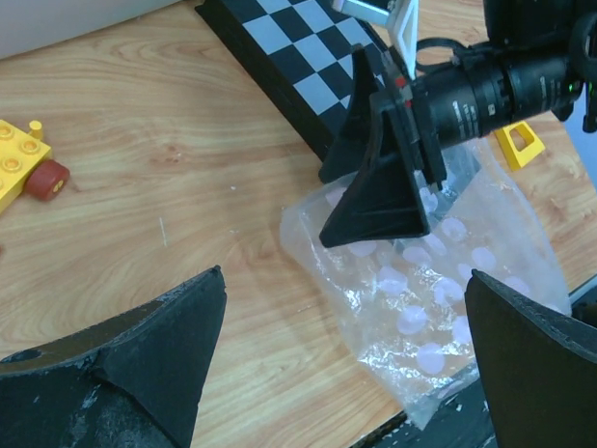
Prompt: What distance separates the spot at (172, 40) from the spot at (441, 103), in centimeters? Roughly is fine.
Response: approx. 26 centimeters

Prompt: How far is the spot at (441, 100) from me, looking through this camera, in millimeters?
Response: approx. 268 millimeters

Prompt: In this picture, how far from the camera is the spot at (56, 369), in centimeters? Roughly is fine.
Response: approx. 7 centimeters

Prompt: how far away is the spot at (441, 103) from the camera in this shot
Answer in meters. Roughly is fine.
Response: approx. 0.27 meters

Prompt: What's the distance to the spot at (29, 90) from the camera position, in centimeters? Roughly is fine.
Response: approx. 33 centimeters

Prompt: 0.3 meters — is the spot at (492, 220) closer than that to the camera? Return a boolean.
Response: false

